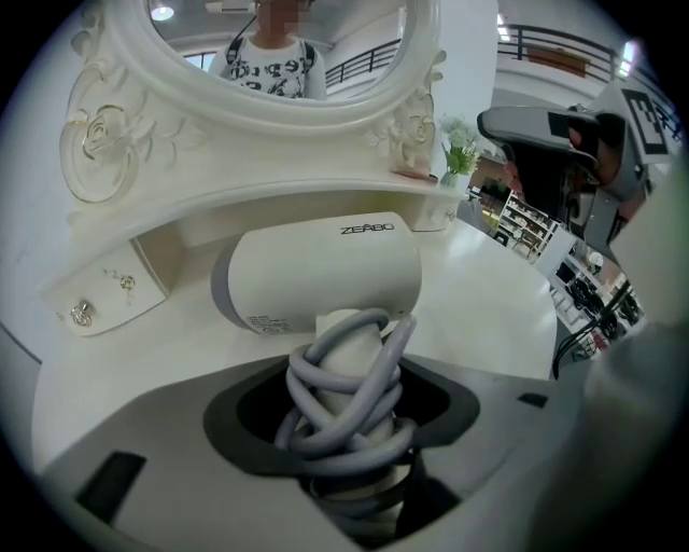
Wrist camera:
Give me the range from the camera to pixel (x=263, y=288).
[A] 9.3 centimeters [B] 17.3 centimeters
[A] 9.3 centimeters
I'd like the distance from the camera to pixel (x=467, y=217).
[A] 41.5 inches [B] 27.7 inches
[B] 27.7 inches
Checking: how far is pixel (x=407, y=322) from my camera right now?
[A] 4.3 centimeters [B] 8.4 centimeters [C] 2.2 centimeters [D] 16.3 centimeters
[B] 8.4 centimeters
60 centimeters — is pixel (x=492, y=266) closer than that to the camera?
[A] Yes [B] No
[A] Yes
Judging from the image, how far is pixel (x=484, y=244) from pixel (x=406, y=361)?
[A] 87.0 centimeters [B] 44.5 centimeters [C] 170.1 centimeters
[B] 44.5 centimeters
